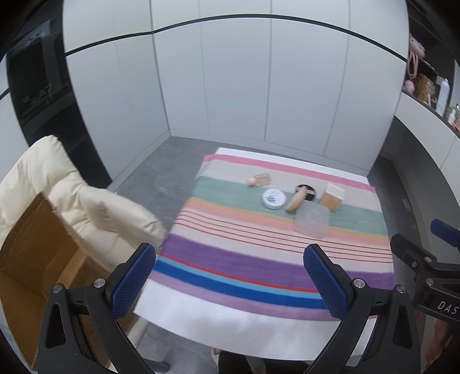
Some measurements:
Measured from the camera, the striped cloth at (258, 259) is 32.4 cm away.
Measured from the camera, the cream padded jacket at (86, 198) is 36.9 cm away.
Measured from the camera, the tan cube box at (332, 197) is 36.5 cm away.
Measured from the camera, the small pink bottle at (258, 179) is 44.7 cm away.
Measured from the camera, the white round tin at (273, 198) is 40.6 cm away.
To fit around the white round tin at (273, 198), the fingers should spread 6.1 cm.
